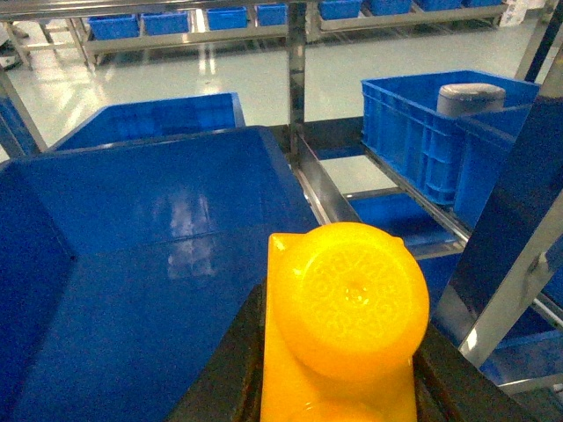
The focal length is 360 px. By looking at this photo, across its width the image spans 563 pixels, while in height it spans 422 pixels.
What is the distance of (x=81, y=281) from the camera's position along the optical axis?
50.8 cm

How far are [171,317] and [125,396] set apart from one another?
0.334 ft

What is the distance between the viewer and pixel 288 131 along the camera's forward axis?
959 millimetres

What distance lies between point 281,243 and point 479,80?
1.043 metres

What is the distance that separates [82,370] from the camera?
0.399 m

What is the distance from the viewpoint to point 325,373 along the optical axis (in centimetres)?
6.4

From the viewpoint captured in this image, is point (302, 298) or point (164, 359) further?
point (164, 359)

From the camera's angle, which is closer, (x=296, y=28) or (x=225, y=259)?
(x=225, y=259)

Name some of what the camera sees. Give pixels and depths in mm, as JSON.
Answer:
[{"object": "yellow block", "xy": [347, 325], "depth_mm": 63}]

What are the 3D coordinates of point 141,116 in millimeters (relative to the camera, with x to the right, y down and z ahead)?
(-369, -259, 888)

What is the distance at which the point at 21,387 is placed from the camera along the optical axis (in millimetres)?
383

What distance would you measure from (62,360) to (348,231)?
1.525ft

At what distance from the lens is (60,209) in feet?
1.662

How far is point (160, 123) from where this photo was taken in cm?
90.6

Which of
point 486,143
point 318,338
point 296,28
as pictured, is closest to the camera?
point 318,338

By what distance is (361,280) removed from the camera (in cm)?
6.5

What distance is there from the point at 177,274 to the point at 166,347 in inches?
4.62

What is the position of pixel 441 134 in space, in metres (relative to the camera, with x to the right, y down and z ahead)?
(0.261, -0.145, 0.606)
